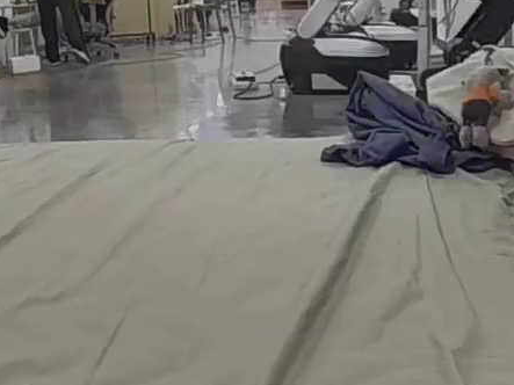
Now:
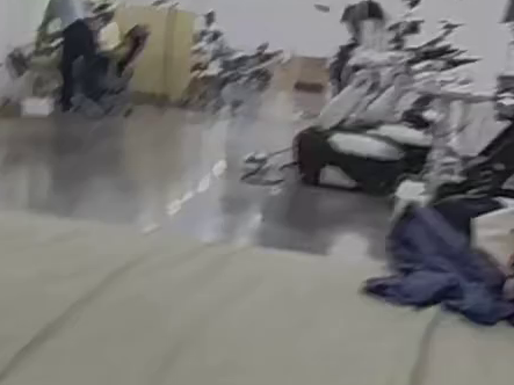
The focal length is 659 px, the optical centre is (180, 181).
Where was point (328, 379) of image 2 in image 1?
[278, 233]
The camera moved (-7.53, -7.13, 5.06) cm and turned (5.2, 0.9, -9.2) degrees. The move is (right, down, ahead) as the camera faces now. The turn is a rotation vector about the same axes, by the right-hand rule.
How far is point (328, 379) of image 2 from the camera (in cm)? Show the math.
Same point in image 1: (278, 233)
Lens distortion: too large to triangulate
Depth ≈ 66.7 cm
